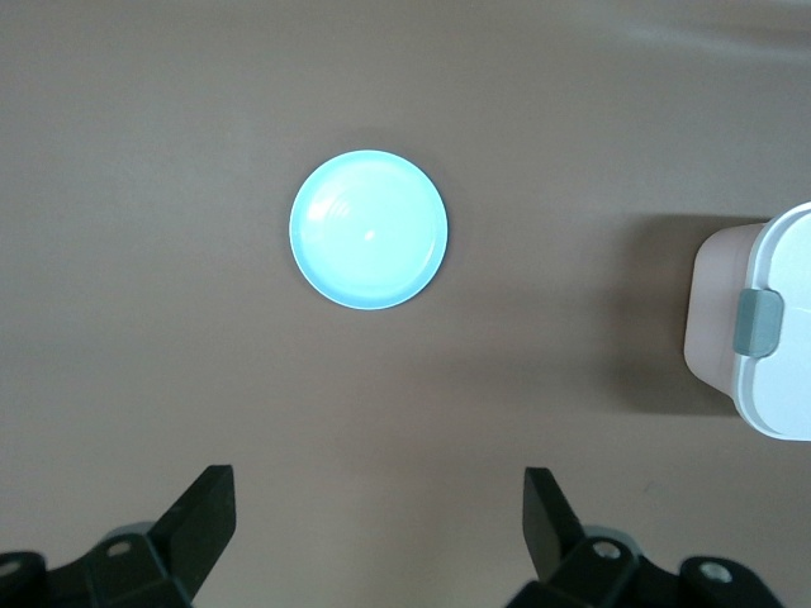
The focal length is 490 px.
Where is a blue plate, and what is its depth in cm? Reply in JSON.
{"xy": [368, 228], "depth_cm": 59.2}
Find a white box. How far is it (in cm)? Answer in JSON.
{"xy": [781, 400], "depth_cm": 48.2}
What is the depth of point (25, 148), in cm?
57.4
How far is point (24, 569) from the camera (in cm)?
9.7
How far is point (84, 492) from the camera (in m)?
0.634
